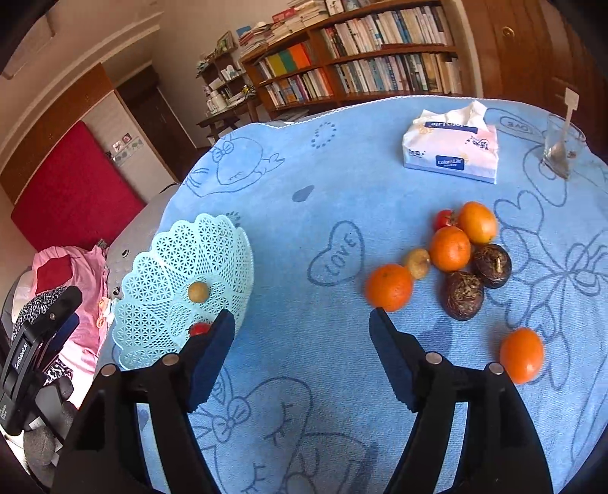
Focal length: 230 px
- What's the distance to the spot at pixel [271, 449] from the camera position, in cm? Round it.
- roughly 14 cm
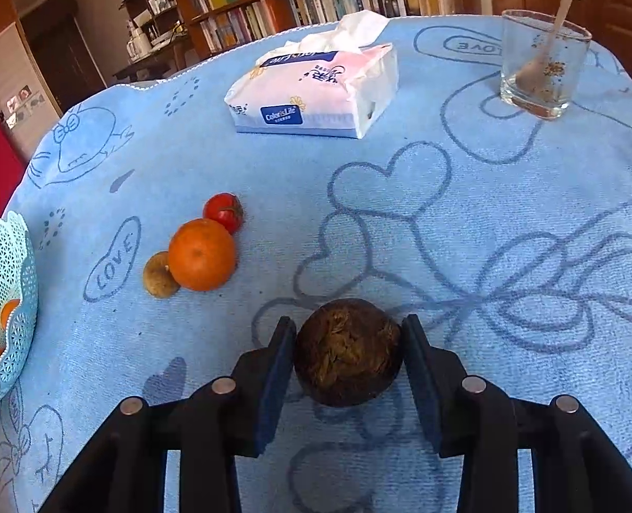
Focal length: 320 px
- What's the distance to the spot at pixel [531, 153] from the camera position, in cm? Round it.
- roughly 16 cm
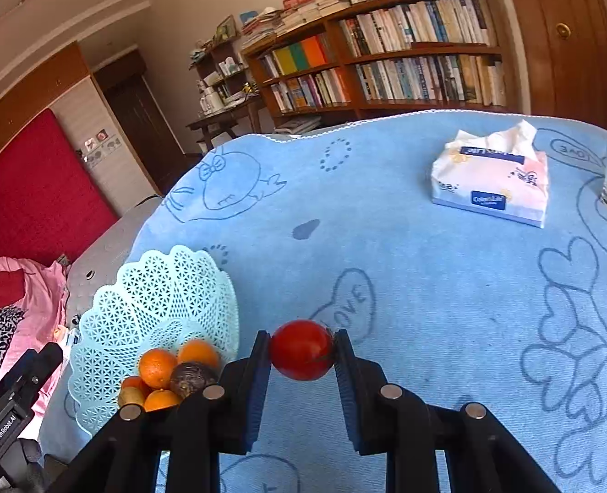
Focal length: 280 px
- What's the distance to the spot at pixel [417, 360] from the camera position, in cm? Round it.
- roughly 18 cm
